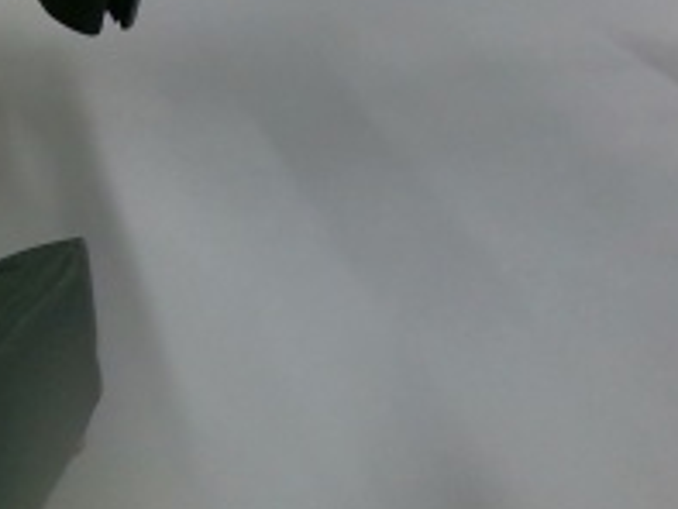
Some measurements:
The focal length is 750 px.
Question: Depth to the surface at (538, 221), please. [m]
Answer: The surface at (538, 221) sits about 0.235 m away.

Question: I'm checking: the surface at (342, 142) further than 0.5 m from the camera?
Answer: nope

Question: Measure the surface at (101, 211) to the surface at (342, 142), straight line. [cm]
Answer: I'd say 9.0 cm.

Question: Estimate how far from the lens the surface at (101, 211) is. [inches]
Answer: About 10.4 in from the camera.

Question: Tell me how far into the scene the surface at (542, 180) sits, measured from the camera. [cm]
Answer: Maybe 25.0 cm.

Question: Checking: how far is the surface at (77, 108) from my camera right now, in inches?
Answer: It's 12.5 in away.

